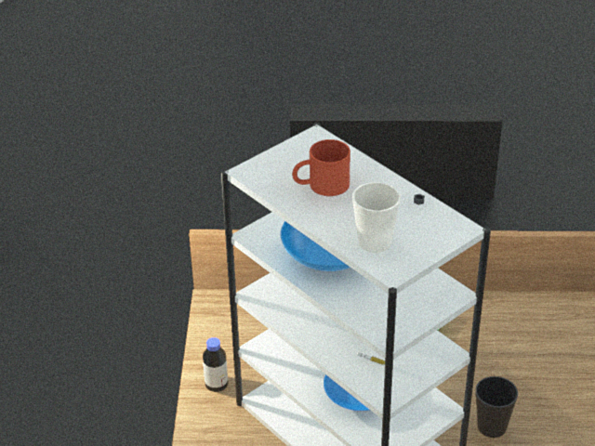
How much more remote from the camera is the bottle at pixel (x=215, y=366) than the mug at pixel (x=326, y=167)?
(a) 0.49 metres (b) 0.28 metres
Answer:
a
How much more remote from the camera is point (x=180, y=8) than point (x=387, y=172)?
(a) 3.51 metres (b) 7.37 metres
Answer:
a
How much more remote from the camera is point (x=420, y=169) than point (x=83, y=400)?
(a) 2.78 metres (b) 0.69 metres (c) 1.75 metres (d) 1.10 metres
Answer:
b
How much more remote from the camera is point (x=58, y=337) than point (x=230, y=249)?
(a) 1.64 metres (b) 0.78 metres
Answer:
a
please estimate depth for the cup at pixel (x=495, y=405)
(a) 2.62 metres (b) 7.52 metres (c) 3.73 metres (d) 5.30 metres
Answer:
a
